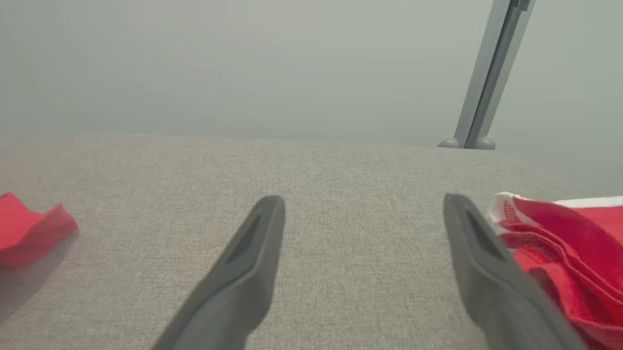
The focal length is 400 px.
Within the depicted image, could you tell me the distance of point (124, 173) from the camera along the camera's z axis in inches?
12.69

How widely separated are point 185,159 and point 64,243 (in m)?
0.12

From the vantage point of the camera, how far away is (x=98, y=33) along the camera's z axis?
58.5 cm

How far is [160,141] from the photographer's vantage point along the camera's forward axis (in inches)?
14.83

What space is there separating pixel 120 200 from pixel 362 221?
0.16 metres

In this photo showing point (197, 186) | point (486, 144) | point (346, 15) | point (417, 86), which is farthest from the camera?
point (486, 144)

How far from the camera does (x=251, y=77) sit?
63.0cm

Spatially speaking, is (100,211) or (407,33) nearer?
(100,211)

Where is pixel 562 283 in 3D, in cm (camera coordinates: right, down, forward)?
(11.6, 5.1, 17.0)

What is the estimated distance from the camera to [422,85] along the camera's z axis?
2.141 ft

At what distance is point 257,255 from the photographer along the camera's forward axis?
0.278ft

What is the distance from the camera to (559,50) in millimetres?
632

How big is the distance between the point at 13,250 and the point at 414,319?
8.26 inches

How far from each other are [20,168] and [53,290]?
0.494 feet

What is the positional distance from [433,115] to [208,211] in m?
0.51

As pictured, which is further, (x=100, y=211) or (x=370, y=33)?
(x=370, y=33)

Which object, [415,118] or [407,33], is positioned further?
[415,118]

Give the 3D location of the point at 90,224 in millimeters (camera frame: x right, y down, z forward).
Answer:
(-133, 31, 264)

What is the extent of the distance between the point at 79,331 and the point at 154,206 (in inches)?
3.92

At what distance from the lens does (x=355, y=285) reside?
224 mm

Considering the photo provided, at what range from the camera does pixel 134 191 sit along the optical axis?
11.76 inches

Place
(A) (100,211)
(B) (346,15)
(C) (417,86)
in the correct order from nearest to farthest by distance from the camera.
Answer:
(A) (100,211)
(B) (346,15)
(C) (417,86)

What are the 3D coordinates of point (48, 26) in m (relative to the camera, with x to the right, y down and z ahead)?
(-0.345, -0.197, 0.575)
